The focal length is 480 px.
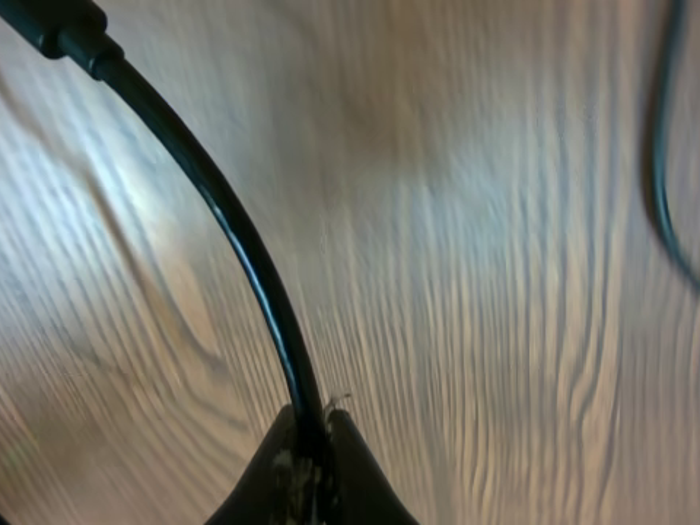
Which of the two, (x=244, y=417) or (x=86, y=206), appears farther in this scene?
(x=244, y=417)

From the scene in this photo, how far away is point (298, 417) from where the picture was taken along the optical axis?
0.085 metres

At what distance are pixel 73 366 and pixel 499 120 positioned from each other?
0.213 metres

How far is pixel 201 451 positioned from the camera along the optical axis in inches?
9.25

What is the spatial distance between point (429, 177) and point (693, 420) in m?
0.155

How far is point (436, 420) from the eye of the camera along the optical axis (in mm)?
215

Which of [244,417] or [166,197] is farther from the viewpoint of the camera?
[244,417]

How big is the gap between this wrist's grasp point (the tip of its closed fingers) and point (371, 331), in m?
0.103

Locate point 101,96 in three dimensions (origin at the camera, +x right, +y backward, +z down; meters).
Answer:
(-0.088, -0.162, -0.059)

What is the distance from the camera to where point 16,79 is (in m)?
0.161

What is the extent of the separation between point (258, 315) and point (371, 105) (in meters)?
0.095

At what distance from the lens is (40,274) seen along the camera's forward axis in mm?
196

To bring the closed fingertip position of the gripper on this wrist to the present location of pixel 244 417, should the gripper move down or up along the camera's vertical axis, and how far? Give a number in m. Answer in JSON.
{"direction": "down", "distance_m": 0.040}

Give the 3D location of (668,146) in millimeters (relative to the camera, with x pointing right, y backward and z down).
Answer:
(103, -158, -37)

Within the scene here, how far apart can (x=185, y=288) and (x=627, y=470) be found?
21.2 centimetres

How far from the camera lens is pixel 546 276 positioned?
7.12 inches

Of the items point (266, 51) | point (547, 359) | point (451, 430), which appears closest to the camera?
point (266, 51)

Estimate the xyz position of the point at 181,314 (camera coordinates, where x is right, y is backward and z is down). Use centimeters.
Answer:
(-7.3, -20.0, 2.2)

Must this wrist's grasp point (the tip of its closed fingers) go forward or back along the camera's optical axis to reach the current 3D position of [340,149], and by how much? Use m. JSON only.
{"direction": "forward", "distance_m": 0.070}

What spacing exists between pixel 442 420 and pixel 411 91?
14.1 centimetres

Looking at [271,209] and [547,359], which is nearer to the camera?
[271,209]

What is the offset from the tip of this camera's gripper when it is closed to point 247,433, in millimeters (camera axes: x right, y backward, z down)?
(-43, -132, 49)

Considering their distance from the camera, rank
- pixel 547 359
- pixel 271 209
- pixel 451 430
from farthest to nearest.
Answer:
pixel 451 430 > pixel 547 359 > pixel 271 209

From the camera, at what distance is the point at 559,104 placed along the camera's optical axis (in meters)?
0.155

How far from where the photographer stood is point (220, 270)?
189 mm

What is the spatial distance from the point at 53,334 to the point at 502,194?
203 mm

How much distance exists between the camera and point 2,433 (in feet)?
0.792
